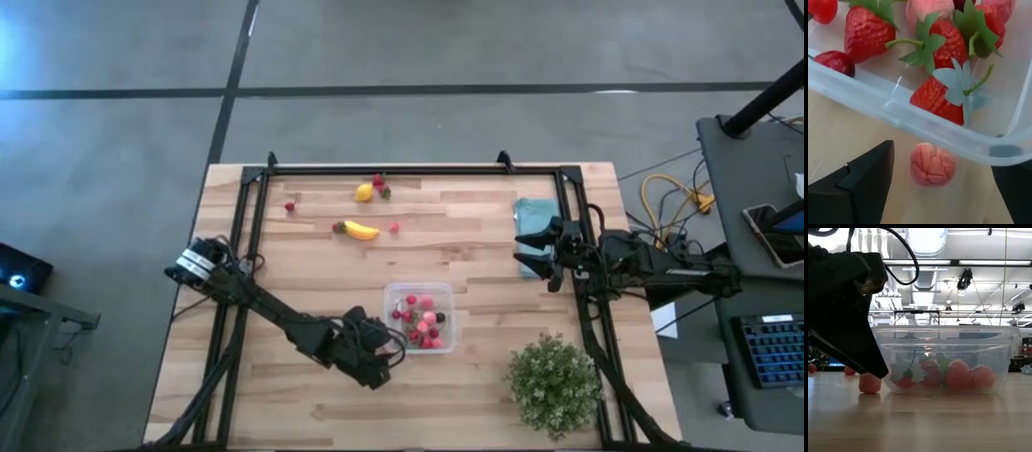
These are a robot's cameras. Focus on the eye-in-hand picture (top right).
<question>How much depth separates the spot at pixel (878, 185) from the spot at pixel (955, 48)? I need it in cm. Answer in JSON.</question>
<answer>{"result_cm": 3.1}</answer>
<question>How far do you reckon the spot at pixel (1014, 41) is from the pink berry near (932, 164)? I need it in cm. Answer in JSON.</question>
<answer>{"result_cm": 12.0}</answer>
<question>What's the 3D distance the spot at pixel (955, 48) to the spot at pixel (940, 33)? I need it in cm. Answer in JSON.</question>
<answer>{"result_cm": 1.2}</answer>
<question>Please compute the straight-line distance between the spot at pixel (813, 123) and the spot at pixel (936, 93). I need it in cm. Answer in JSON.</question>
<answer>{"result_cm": 7.9}</answer>
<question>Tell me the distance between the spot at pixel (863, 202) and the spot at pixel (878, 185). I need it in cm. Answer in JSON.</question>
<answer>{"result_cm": 1.5}</answer>
